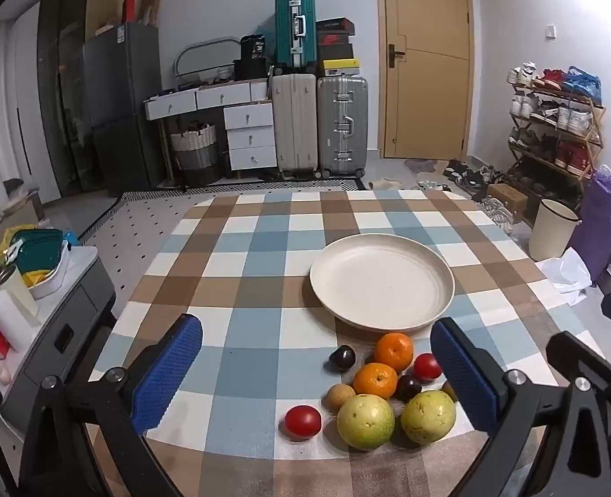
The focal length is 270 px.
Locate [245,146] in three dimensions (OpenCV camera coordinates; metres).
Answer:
(-0.430, -0.724, 1.828)

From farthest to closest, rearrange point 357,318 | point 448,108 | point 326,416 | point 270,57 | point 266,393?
1. point 448,108
2. point 270,57
3. point 357,318
4. point 266,393
5. point 326,416

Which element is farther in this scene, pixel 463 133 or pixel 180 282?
pixel 463 133

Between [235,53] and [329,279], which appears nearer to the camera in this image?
[329,279]

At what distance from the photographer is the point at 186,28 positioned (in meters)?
1.590

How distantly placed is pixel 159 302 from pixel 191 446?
0.728 feet

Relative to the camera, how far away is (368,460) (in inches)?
7.13

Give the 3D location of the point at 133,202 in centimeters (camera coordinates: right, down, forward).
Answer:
(-134.5, -34.0, 181.4)

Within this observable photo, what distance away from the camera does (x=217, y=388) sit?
0.249 metres

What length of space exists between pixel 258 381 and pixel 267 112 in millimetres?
1787

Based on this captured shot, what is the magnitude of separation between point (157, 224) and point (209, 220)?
3.838ft

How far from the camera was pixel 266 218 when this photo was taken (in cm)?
54.9

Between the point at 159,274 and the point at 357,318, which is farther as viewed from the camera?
the point at 159,274

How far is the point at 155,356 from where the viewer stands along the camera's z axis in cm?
7.5

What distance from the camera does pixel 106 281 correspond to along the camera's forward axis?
0.652 meters

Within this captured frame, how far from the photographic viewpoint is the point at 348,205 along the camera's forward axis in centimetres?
58.4

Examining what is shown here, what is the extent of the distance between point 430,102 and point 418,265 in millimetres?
2306

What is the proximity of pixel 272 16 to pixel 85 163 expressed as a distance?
2156 mm

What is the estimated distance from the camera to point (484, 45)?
155.4 centimetres

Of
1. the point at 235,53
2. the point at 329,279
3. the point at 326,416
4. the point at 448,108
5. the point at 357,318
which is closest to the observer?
the point at 326,416

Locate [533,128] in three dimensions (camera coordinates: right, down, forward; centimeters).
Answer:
(147.9, -76.4, 118.0)

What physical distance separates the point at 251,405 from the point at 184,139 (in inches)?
76.39

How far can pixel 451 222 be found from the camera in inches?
20.02
